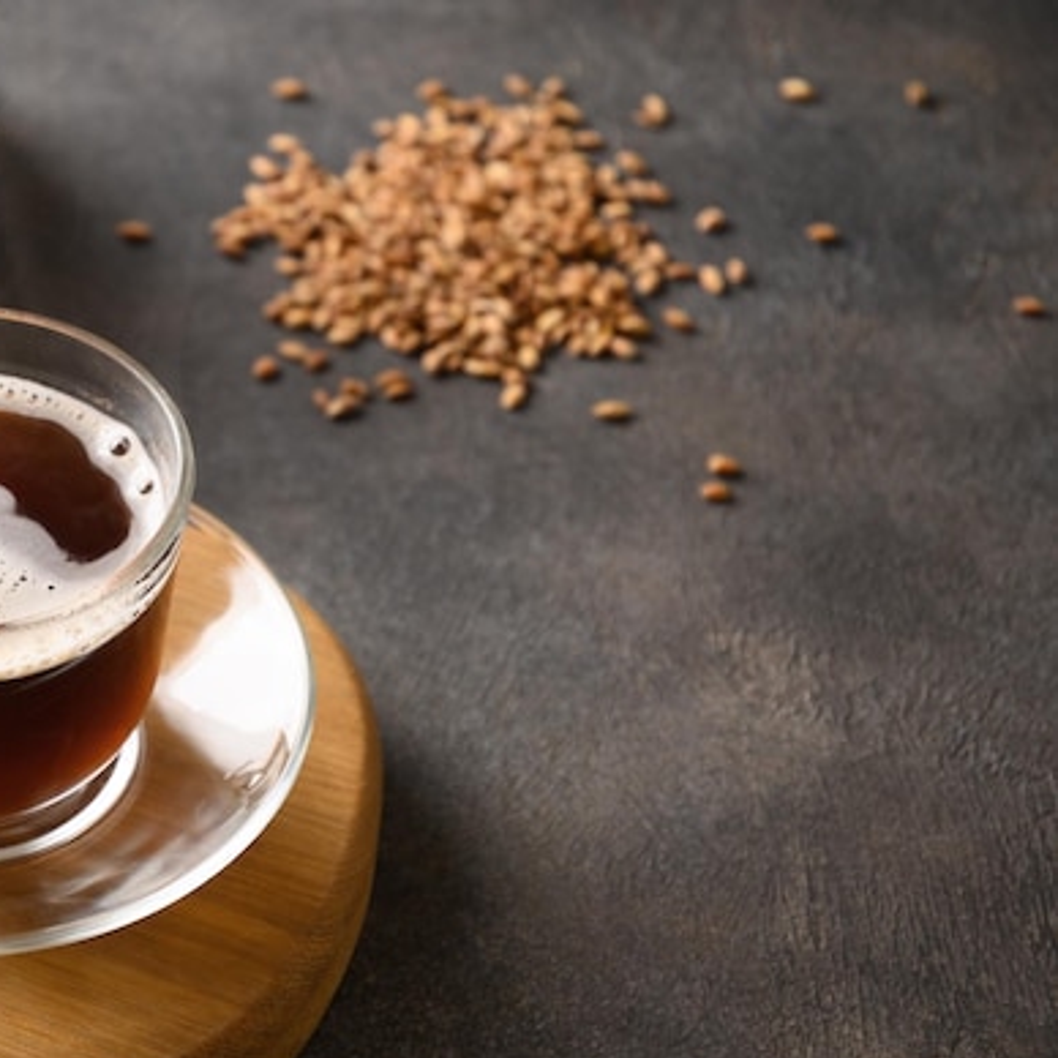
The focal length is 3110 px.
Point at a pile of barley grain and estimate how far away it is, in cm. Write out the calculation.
Pixel: (464, 238)
Opposite edges: (214, 227), (693, 271)
Span in pixels = sqrt((693 - 214)^2 + (271 - 227)^2) = 481 px
True span: about 12.6 cm
Depth = focal length * true span / span in pixels = 3110 * 12.6 / 481 = 81.5 cm
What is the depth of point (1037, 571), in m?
0.72
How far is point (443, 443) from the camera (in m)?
0.75
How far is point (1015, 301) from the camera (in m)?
0.80
